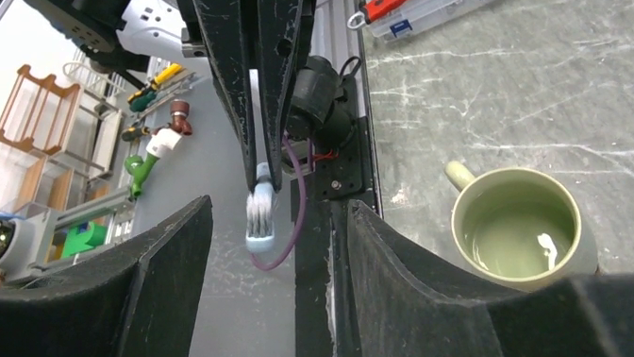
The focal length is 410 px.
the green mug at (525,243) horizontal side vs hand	Right
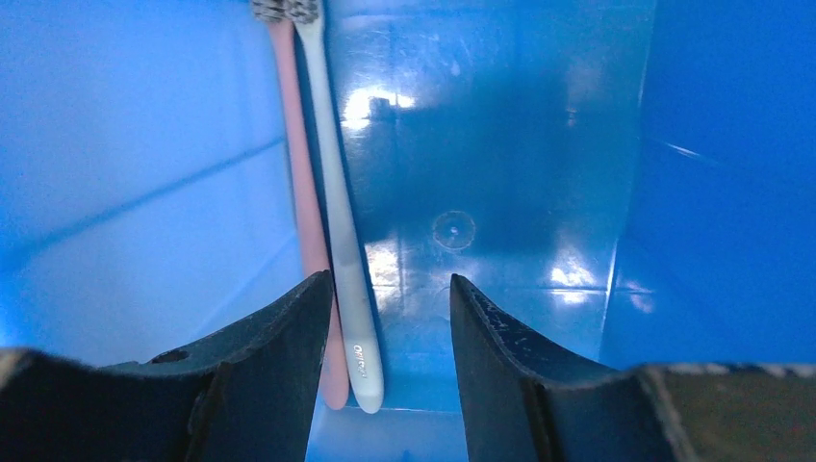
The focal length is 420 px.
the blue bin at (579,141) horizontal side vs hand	Right
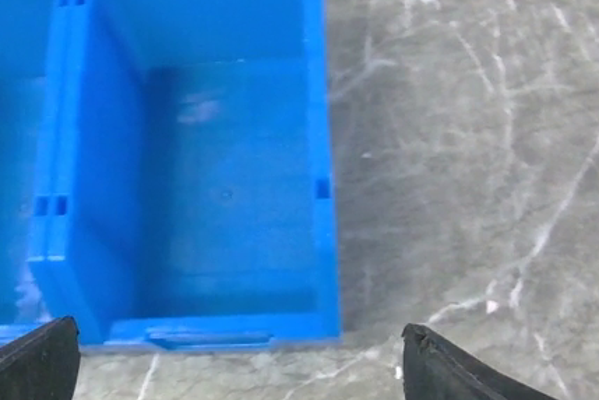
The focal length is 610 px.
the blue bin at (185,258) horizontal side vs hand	Left
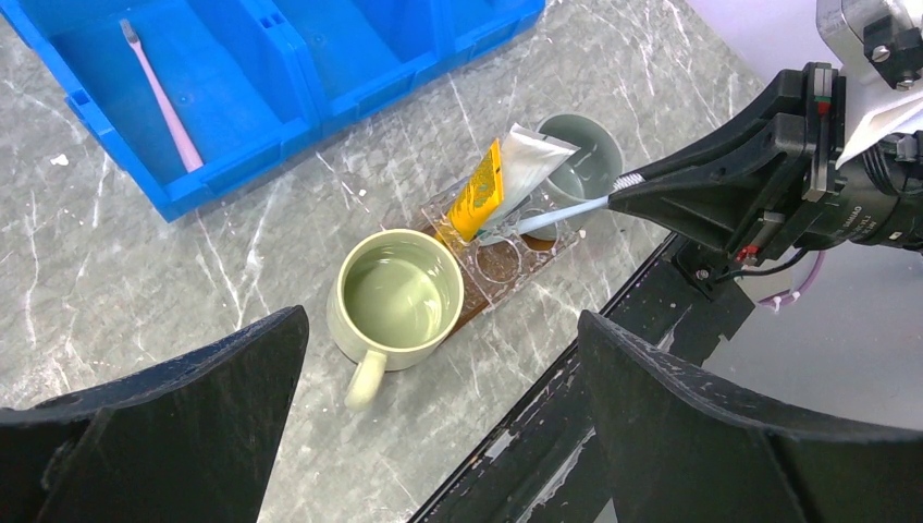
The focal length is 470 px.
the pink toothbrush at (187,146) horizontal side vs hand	Left
